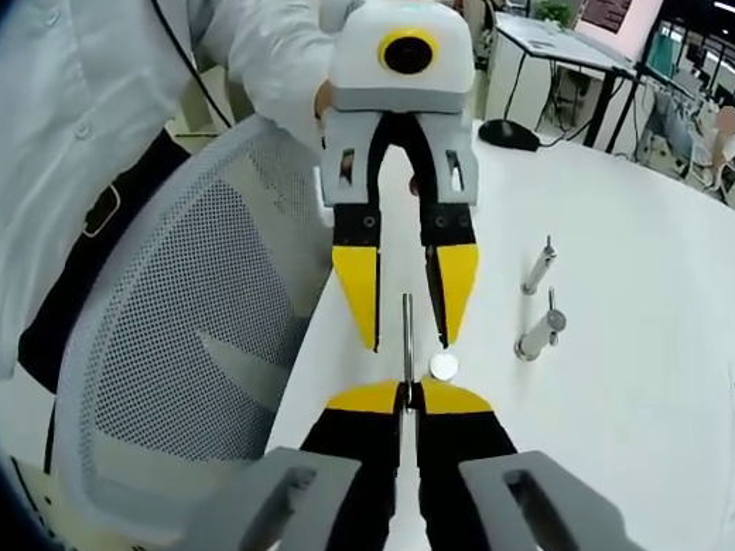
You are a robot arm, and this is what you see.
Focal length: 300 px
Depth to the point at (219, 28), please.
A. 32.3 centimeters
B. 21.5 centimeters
B

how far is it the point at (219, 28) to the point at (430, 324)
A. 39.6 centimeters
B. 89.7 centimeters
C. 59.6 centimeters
A

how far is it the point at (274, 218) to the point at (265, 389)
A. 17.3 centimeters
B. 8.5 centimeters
A

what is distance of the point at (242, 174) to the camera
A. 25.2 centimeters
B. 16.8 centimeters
A

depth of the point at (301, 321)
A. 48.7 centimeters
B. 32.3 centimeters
B

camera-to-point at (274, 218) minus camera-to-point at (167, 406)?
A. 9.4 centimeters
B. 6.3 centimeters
A

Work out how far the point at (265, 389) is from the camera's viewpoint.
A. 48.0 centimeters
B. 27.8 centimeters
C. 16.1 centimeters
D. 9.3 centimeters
B

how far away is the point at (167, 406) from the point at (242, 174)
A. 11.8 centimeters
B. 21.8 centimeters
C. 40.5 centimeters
B

